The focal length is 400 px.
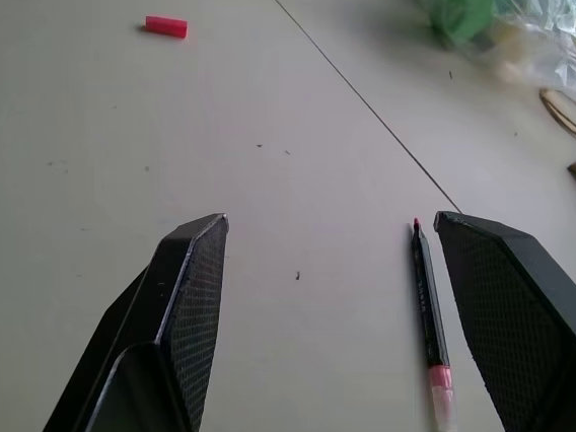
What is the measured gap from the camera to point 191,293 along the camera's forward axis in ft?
0.230

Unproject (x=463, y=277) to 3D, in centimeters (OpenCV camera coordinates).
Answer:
(3.9, 1.4, 9.1)

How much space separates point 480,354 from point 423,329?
18.1 cm

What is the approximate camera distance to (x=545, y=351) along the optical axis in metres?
0.063

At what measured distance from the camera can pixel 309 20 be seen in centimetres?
41.2

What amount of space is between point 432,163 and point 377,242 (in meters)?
0.114

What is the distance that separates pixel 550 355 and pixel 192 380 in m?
0.058

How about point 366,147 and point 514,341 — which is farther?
point 366,147

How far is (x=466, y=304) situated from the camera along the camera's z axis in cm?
8.9

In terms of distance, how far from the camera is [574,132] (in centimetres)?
43.8

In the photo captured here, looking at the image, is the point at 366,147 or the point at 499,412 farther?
the point at 366,147

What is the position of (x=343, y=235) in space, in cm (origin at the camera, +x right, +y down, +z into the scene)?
(3.8, 1.3, 27.8)

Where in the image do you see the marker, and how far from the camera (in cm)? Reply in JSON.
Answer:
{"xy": [428, 308], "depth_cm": 24.6}

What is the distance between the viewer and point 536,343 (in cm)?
6.5

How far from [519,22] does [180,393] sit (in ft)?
1.555

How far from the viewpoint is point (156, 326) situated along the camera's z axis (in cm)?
6.0

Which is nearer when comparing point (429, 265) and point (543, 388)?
point (543, 388)

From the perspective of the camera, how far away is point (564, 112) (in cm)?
44.7
